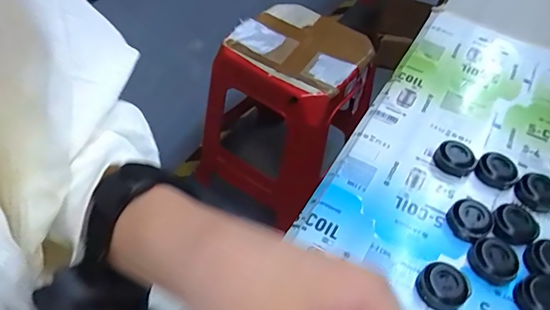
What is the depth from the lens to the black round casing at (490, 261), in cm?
29.1
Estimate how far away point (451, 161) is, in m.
0.344
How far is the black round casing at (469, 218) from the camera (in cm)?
31.2
